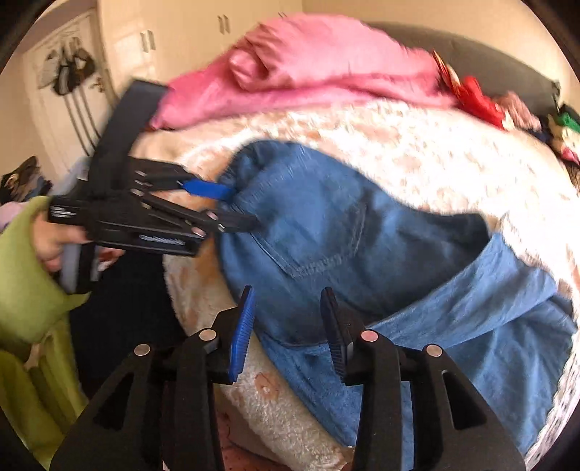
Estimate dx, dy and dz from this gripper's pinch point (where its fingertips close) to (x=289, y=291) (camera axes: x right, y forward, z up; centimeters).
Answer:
(0.0, 3.5, -0.4)

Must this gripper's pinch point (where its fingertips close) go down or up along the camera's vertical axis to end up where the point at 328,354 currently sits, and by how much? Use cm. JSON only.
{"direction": "down", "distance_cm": 4.0}

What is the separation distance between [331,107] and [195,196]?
47.2 centimetres

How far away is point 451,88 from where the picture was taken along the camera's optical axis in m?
0.681

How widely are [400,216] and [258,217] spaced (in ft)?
0.431

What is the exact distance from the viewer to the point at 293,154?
0.217 meters

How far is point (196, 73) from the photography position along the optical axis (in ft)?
1.584

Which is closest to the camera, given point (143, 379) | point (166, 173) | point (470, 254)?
point (143, 379)

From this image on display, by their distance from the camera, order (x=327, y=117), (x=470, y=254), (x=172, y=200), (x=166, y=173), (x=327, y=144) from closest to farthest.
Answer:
(x=470, y=254) < (x=166, y=173) < (x=172, y=200) < (x=327, y=144) < (x=327, y=117)

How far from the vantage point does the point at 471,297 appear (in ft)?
0.374

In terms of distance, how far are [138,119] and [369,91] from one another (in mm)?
714

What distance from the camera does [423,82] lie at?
0.633m

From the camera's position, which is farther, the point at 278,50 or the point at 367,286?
the point at 278,50

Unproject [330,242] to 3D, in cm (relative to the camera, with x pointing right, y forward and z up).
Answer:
(3.6, 18.6, -0.4)

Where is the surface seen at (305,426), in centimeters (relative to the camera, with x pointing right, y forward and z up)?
(1.3, 11.8, -13.7)

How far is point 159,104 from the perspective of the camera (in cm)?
9.6

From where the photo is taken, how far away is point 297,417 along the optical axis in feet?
0.408

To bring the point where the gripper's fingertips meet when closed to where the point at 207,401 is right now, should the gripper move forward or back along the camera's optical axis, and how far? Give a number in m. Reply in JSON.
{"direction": "back", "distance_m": 0.083}

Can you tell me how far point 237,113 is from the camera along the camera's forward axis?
553mm

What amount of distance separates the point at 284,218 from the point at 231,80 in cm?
51.7

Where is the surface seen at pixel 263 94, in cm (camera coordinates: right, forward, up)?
(-6.6, 51.4, 39.0)

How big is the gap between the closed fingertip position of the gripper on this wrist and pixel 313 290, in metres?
0.039

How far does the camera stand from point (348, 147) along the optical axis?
12.96 inches

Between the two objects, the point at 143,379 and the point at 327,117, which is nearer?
the point at 143,379

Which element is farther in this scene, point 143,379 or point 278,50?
point 278,50

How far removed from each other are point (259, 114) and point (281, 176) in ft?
1.393

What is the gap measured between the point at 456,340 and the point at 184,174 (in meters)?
0.276
